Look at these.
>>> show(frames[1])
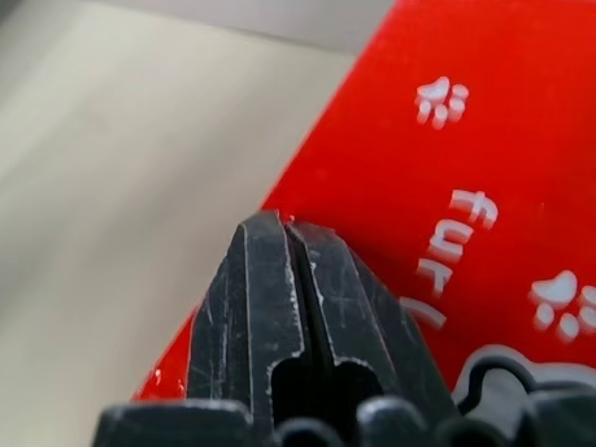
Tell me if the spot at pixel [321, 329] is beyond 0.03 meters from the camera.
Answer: yes
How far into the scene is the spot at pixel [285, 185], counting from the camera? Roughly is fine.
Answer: about 0.12 meters
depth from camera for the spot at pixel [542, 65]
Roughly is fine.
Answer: about 0.12 meters
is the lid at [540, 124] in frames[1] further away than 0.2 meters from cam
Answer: no
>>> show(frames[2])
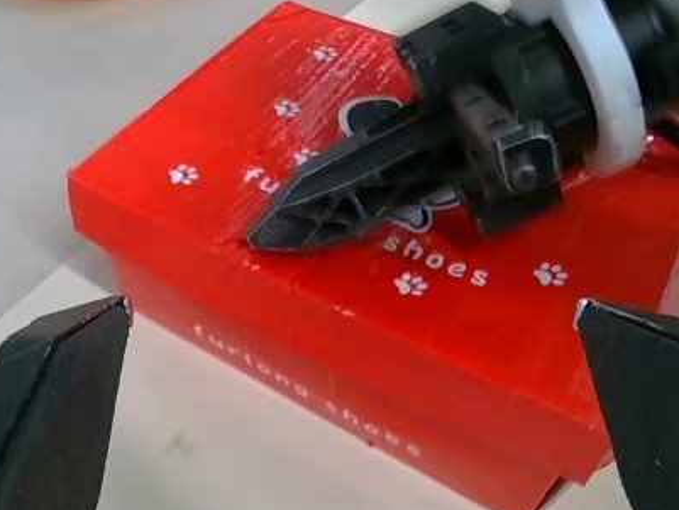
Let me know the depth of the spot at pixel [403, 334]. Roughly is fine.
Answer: about 0.21 meters
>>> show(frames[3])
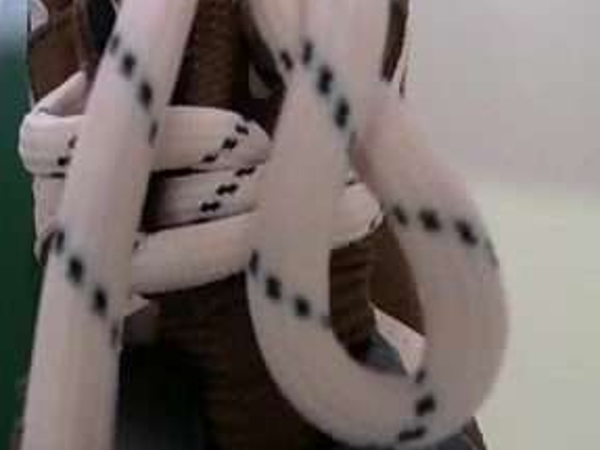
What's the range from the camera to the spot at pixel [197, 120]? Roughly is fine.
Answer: about 0.07 meters
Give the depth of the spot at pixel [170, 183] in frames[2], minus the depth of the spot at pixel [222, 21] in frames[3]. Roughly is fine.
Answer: 0.18 meters
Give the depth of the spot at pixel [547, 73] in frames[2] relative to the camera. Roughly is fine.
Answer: about 0.19 meters
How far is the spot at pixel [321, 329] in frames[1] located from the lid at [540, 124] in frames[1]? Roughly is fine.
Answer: about 0.07 meters
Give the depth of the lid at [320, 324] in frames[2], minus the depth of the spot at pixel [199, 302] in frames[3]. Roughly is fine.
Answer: 0.16 meters
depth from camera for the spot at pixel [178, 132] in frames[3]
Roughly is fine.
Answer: about 0.07 meters
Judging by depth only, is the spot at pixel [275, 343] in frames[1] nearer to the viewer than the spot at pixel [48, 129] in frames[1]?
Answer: yes
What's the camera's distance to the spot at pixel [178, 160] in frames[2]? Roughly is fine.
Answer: about 0.26 meters
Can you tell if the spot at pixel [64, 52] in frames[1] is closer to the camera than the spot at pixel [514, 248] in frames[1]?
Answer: no
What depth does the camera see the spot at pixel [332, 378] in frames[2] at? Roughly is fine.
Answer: about 0.24 meters
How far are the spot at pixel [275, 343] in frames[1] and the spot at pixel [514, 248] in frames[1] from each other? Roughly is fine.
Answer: about 0.06 meters
